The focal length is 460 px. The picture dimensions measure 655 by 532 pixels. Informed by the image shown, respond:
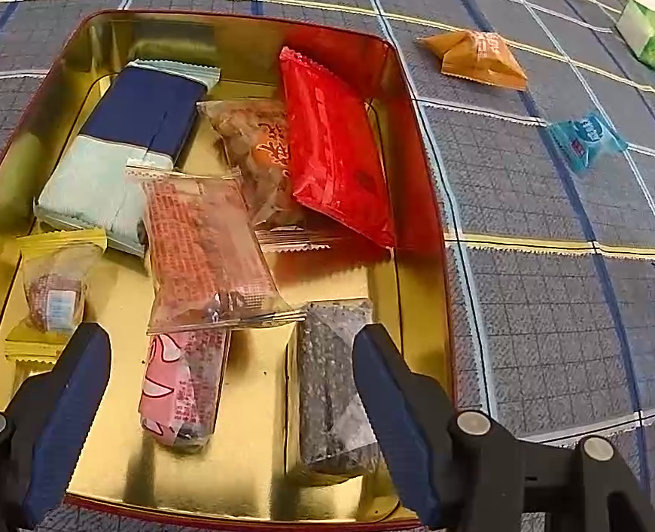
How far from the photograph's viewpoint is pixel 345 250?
8.89 inches

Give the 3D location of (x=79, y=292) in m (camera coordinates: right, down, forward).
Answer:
(-0.094, 0.012, 0.159)

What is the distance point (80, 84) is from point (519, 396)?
0.278 metres

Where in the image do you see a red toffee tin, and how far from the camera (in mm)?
[409, 168], 213 mm

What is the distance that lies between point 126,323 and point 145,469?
64 mm

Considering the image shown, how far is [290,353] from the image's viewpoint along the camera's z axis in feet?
0.627

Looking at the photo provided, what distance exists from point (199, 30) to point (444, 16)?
0.250 metres

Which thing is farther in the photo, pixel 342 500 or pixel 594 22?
pixel 594 22

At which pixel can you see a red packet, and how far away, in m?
(338, 153), 0.209 m

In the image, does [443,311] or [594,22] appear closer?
[443,311]

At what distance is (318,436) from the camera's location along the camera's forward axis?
142mm

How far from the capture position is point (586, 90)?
0.367 m

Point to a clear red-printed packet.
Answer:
(210, 251)

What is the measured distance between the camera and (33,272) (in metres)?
0.158

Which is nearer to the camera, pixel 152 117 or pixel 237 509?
pixel 237 509

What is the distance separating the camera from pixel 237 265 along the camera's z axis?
0.517 feet

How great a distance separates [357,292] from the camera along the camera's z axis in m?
0.218

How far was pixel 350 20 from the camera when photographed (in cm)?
33.1

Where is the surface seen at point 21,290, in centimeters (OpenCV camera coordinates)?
(-13.3, 1.4, 17.2)

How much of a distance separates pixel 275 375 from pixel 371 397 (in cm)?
9.3
